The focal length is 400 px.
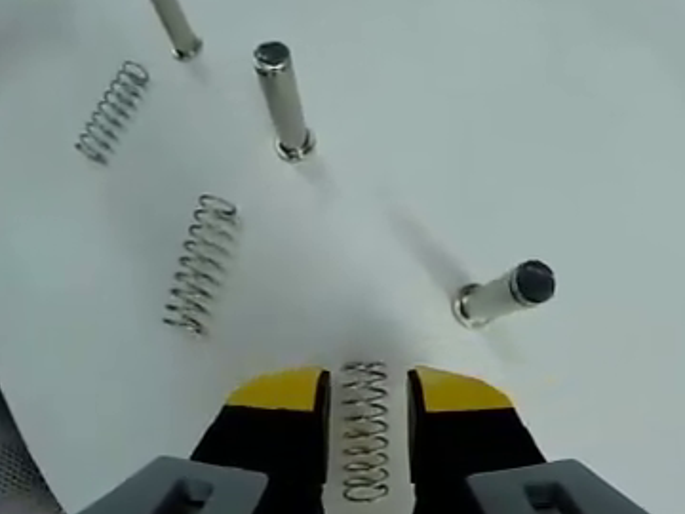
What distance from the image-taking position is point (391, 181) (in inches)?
6.29

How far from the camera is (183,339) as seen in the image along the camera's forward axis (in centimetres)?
14.8

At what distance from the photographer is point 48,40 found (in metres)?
0.193

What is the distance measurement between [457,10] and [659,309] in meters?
0.185

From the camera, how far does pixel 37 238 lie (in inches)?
6.29

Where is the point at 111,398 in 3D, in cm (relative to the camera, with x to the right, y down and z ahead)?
(-9.6, 6.3, 14.2)

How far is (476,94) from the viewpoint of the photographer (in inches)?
6.64

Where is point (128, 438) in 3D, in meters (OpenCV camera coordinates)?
(-0.088, 0.079, 0.139)

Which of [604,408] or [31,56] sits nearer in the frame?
[604,408]

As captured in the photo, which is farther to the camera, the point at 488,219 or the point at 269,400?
the point at 488,219

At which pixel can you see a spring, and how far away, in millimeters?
(366, 455), 136 millimeters

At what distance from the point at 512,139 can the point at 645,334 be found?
10.9 cm

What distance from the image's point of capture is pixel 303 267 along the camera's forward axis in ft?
0.502

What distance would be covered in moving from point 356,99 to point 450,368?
0.392 ft

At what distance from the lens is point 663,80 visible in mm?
170

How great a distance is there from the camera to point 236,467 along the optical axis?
0.227 ft

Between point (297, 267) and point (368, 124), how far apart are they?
0.068m
